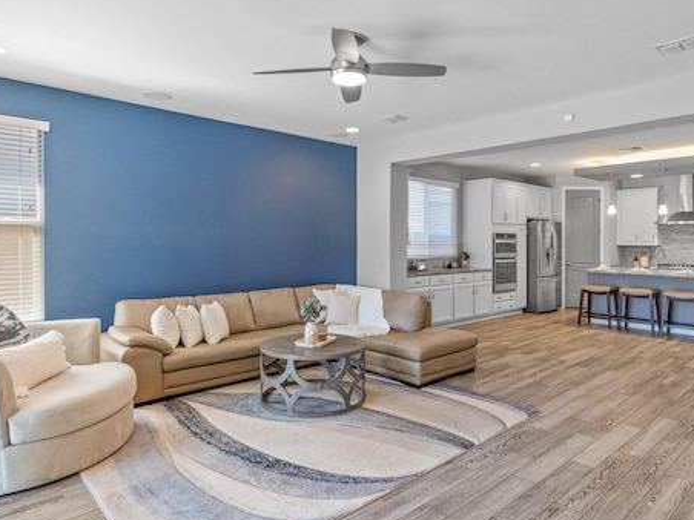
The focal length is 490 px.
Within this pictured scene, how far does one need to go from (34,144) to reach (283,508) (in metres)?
3.81

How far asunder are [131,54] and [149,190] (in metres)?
1.61

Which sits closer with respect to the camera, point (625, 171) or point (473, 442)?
point (473, 442)

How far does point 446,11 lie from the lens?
117 inches

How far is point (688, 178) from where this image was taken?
8.42 metres

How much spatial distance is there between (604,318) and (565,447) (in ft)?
18.0

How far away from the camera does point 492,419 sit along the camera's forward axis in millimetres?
3648

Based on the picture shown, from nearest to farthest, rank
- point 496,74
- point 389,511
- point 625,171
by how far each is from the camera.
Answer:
point 389,511
point 496,74
point 625,171

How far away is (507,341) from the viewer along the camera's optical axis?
6593 mm

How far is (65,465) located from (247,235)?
11.0 feet

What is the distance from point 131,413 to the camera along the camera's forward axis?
3.40 meters

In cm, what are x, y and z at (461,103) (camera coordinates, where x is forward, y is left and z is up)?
(485, -114, 154)

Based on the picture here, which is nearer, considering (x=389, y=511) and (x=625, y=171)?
(x=389, y=511)

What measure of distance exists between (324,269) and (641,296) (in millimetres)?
4906

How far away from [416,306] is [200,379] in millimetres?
2276

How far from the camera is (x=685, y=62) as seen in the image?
3.70m

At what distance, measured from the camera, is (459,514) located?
93.9 inches

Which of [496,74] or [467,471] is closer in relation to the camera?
[467,471]

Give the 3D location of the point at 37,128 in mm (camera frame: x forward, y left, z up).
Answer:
(4361, 2686, 1141)

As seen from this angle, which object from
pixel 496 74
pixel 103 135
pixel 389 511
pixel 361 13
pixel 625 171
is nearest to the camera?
pixel 389 511

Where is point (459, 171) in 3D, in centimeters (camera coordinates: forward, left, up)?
(871, -203, 158)

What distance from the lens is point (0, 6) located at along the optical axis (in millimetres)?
2991

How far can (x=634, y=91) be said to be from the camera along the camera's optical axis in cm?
430
